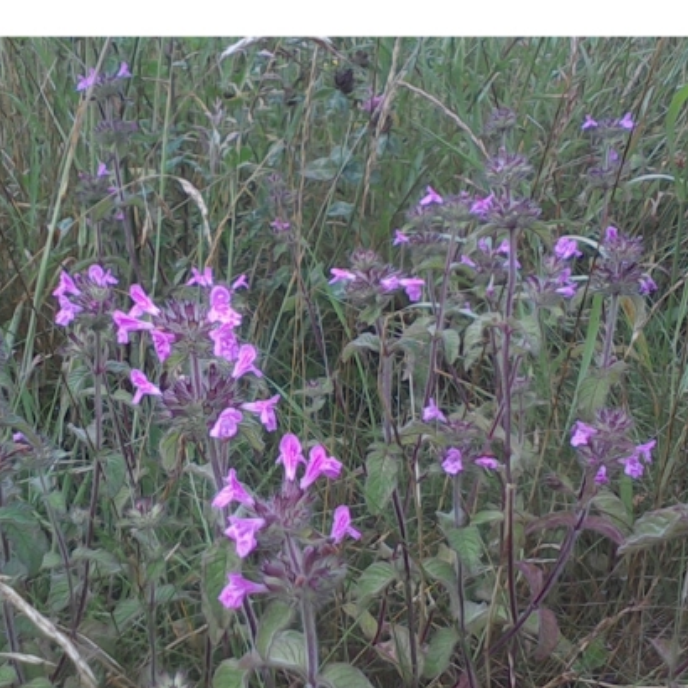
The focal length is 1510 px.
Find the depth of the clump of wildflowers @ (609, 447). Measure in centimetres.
68.6 centimetres.
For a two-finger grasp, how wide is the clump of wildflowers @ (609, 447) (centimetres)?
3.8 centimetres.
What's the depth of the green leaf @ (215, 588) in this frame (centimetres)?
65.6 centimetres.
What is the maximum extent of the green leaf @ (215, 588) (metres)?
0.041 metres.
